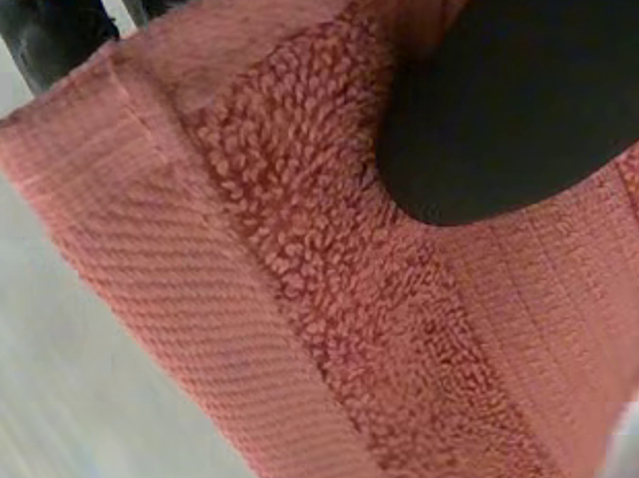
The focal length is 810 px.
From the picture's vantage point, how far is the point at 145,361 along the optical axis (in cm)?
58.9

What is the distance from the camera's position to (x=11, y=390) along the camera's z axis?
583mm

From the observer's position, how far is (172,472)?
0.585 metres

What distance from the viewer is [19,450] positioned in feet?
1.908

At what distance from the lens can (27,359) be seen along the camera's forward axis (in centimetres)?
58.4

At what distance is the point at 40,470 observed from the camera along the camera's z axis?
1.908 ft
